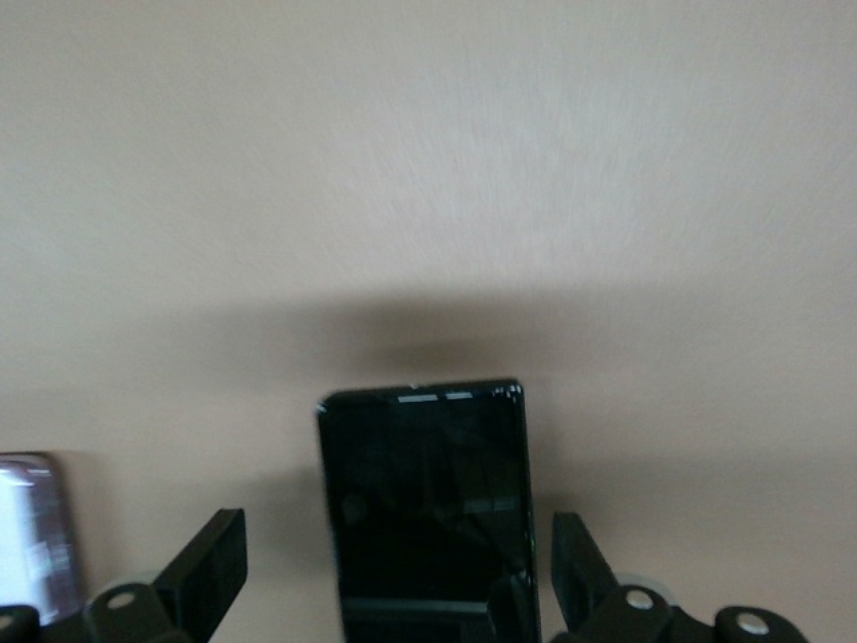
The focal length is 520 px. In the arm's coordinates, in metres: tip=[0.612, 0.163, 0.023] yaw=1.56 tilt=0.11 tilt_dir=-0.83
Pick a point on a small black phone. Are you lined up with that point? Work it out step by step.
Small black phone: at (426, 468)
Where the gripper would land: (404, 507)
Gap right in the picture ≈ 0.008 m
Gap up in the picture ≈ 0.014 m
Picture right, in the arm's axes = (cos(yaw), sin(yaw)) = (cos(1.56), sin(1.56)) = (0.011, 1.000)
Picture up, in the arm's axes = (-sin(yaw), cos(yaw)) = (-1.000, 0.011)
Move = gap right × picture right + gap up × picture up = 0.008 × (0.011, 1.000) + 0.014 × (-1.000, 0.011) = (-0.014, 0.008) m
Target = tip + move = (0.612, 0.163) + (-0.014, 0.008) = (0.598, 0.171) m
Distance to move = √((-0.014)² + 0.008²) = 0.016 m
Lined up (within 0.02 m)? 0.016 < 0.02, so yes
